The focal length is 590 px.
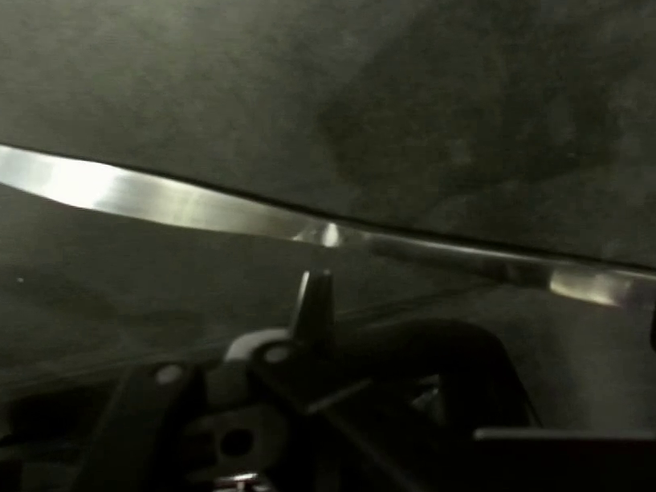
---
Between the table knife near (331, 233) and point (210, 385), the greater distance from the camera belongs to the table knife near (331, 233).
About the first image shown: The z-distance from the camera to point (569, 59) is 12 cm.
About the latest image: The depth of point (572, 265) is 17 cm.
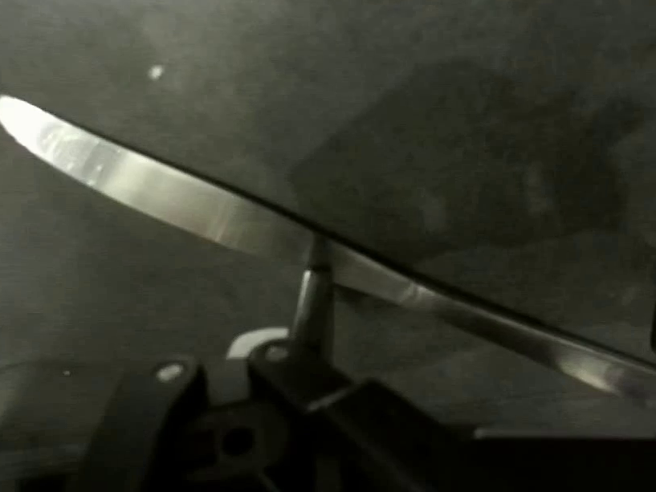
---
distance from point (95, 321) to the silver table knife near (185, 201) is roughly 6 cm
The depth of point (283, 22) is 11 cm.
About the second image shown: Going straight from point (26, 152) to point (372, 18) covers 9 cm.
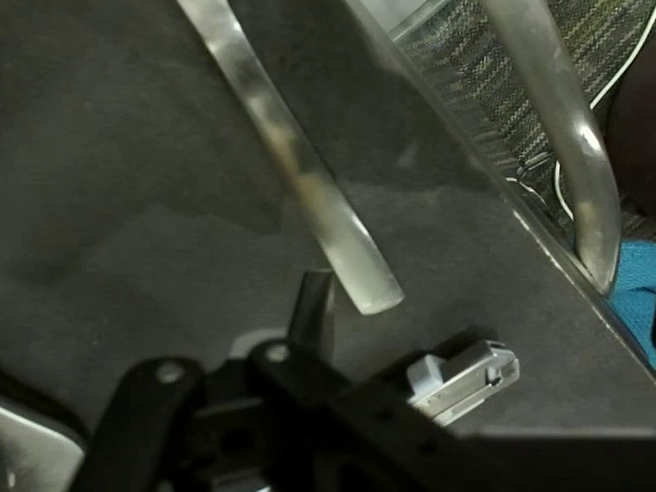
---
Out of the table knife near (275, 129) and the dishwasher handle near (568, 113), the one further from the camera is the dishwasher handle.
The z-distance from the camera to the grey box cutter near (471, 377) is 23 cm.
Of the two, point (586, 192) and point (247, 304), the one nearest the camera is point (247, 304).
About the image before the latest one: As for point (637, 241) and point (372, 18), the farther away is point (637, 241).
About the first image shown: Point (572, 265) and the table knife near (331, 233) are 7 cm apart.
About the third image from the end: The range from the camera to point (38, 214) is 18 cm.
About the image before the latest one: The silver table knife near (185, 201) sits 15 cm from the camera.
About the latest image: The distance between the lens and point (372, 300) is 22 cm.
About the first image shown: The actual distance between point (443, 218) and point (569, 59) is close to 6 cm.
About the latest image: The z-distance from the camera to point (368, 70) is 16 cm.
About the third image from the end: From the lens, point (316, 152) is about 15 cm away.
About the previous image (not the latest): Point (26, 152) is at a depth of 14 cm.
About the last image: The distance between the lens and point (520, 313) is 23 cm.
